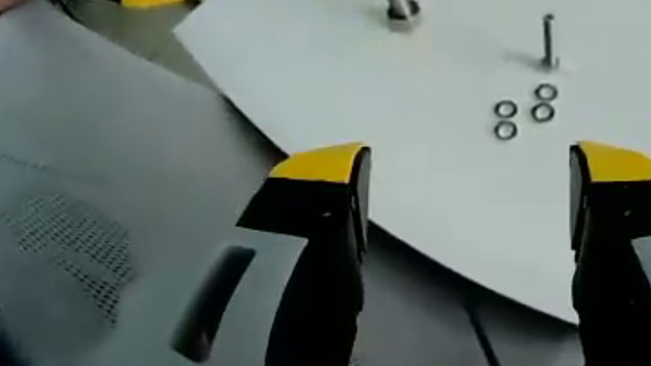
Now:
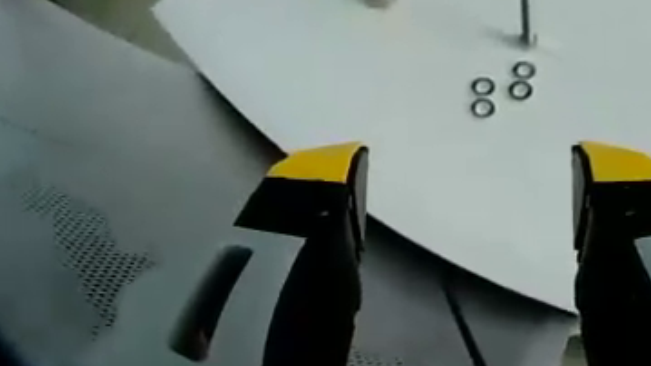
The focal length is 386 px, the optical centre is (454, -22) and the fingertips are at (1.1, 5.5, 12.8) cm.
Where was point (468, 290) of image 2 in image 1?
[492, 312]
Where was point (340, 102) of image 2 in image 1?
[363, 124]
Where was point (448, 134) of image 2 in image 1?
[470, 158]
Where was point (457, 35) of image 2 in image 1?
[480, 59]
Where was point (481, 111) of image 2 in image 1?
[503, 133]
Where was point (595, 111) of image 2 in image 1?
[615, 127]
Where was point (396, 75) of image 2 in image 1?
[419, 98]
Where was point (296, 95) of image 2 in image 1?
[320, 117]
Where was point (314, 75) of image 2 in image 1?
[338, 98]
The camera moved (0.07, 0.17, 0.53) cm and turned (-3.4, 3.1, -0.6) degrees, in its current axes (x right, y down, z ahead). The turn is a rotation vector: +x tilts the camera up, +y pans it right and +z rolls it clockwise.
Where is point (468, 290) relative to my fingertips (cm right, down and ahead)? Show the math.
In image 1: (492, 312)
Lens distortion: too large to triangulate
Depth ≈ 18.2 cm
Right of the camera ≈ 0.9 cm
Down from the camera ≈ 19.7 cm
From the fingertips = (right, down, depth) − fingertips = (0.9, 19.7, 18.2) − (1.1, 5.5, 12.8) = (-0.2, 14.2, 5.4) cm
If I closed now, would that point be between the fingertips? no
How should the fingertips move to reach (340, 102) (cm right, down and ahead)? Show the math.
In image 1: (363, 124)
Lens distortion: small
Corrected for the turn = (363, 124) rotated by (3.4, -3.1, 0.6) degrees = (341, 99)
Disparity in y = 99 − 102 = -3 px, too small to triangulate
Depth ≈ 30.3 cm
Right of the camera ≈ -9.7 cm
Down from the camera ≈ 10.5 cm
From the fingertips = (right, down, depth) − fingertips = (-9.7, 10.5, 30.3) − (1.1, 5.5, 12.8) = (-10.8, 5.0, 17.5) cm
If I closed now, would that point be between the fingertips? no
